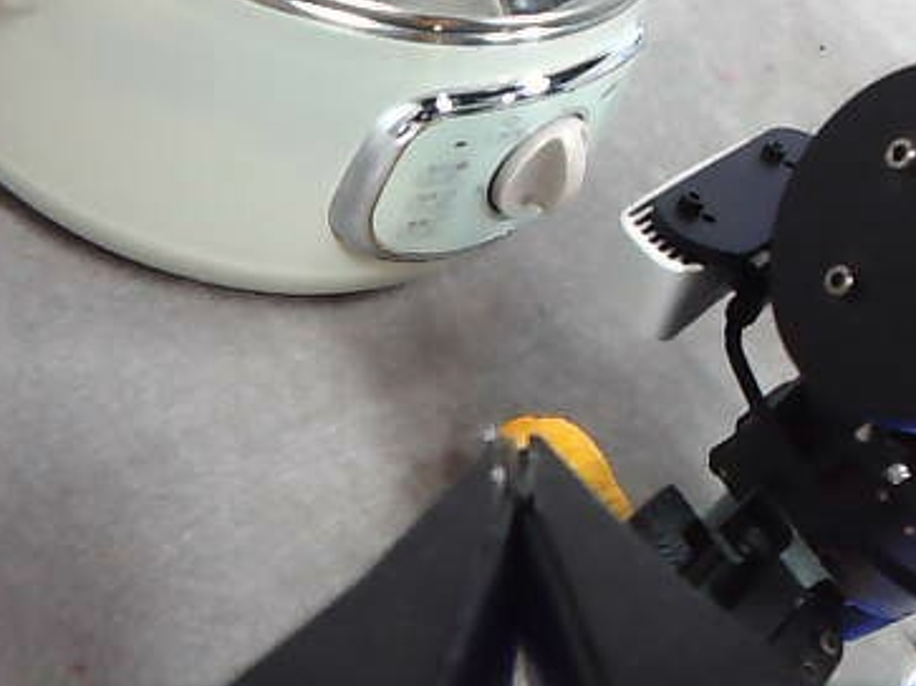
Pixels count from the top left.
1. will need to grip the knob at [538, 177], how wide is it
Just about 3.6cm.
